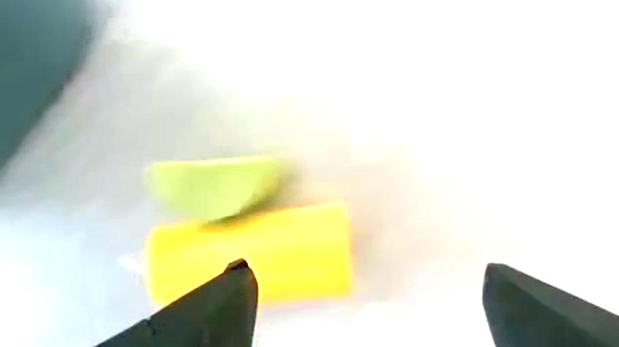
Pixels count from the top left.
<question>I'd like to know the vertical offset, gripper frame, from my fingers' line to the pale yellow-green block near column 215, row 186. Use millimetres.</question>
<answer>Up: 13 mm.</answer>
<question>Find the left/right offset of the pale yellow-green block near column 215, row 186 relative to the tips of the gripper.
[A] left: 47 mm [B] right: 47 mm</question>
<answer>A</answer>
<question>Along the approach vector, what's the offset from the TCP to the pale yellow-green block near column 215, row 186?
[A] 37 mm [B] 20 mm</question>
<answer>A</answer>
